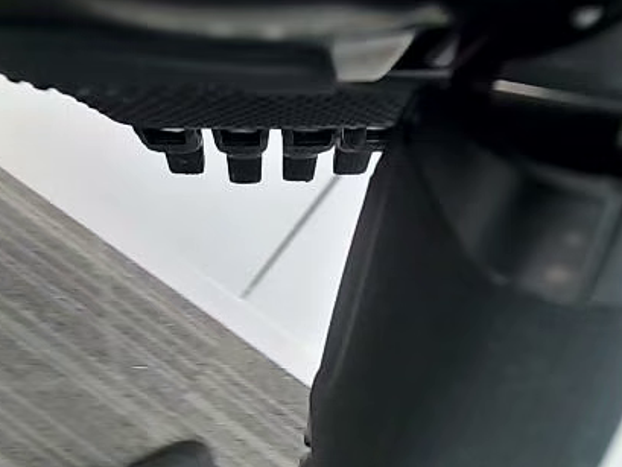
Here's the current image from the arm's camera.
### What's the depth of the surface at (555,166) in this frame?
That's 1.6 in.

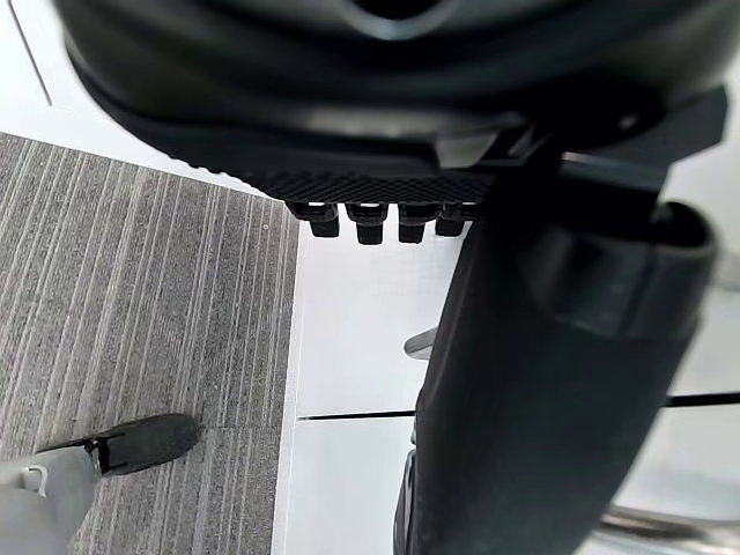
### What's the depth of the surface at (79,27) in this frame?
That's 1.6 in.

